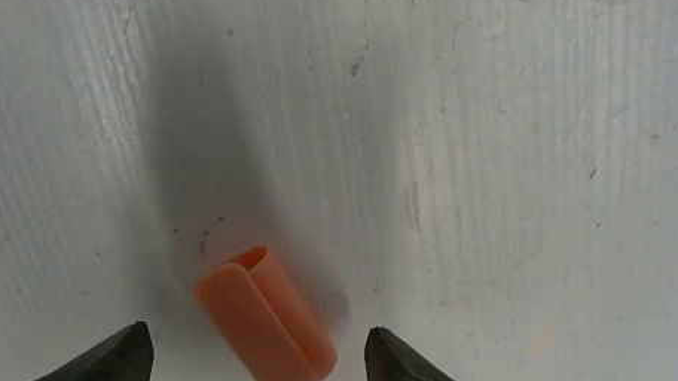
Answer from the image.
What's the range from the camera to the orange cap at column 275, row 332?
=> Approximately 14.7 cm.
How far must I translate sideways so my jaws align with the orange cap at column 275, row 332?
=> 0.5 cm right.
